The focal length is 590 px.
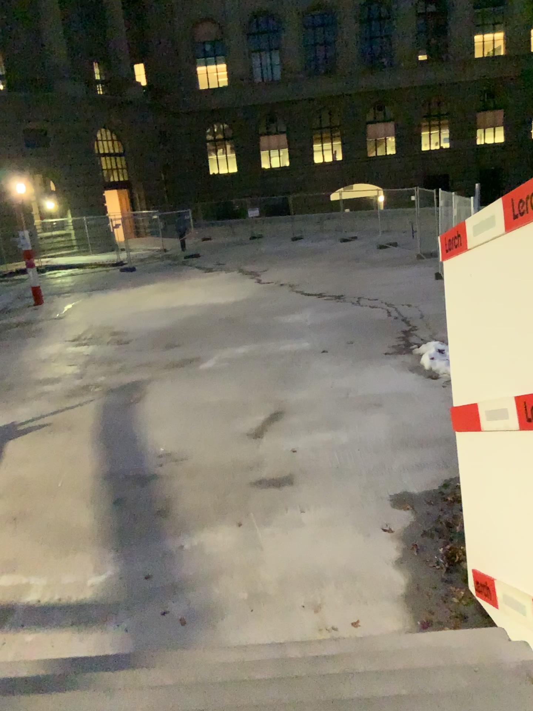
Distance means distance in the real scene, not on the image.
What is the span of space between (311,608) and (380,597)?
0.43m

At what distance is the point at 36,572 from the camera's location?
4121 mm

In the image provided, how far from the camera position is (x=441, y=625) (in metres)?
3.17

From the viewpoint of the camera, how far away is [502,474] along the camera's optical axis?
114 inches

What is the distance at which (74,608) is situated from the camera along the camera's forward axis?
3736 mm

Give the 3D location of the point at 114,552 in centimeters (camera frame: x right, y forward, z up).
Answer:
(-111, 432, -150)

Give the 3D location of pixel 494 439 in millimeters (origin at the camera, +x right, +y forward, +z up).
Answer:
(1119, 2893, -445)

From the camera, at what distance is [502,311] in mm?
2742

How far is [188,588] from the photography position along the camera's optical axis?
389 cm

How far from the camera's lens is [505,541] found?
2.91 meters

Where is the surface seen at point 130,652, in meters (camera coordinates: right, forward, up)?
(-0.69, 3.03, -1.56)

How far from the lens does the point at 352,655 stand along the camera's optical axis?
2.74 metres

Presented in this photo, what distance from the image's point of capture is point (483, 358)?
9.42 feet

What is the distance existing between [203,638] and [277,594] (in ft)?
2.26
